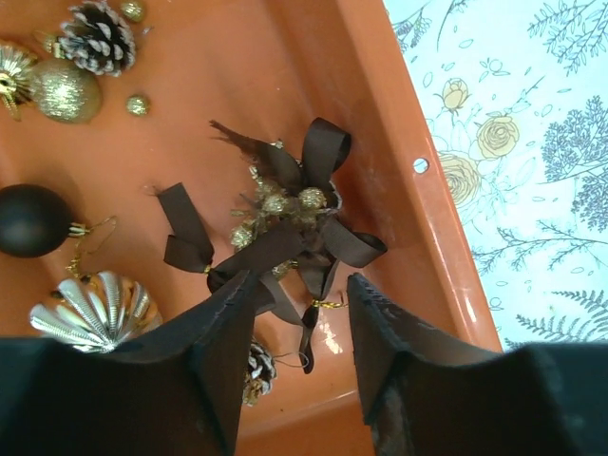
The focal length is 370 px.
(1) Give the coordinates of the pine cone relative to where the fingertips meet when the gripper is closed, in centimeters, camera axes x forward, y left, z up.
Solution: (5.8, 11.4, 12.9)
